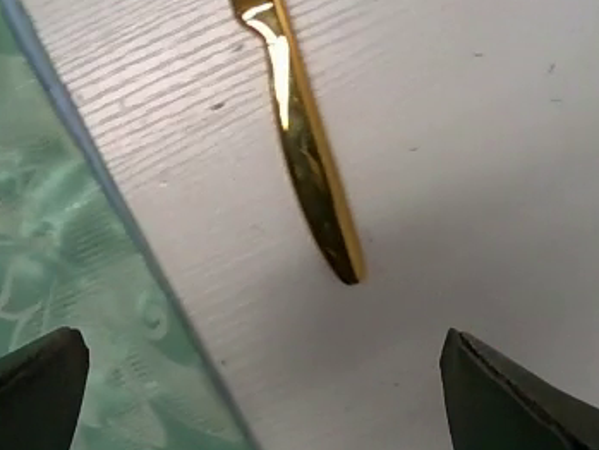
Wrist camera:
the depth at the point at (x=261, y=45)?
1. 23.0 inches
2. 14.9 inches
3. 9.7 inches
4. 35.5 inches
3
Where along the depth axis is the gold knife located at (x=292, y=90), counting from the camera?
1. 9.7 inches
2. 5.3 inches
1
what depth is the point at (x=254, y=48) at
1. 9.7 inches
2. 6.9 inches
1
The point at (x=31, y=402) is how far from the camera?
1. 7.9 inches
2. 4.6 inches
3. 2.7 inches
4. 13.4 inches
2
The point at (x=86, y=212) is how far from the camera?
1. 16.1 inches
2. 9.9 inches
2
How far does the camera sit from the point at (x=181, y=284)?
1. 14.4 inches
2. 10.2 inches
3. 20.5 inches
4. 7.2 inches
2
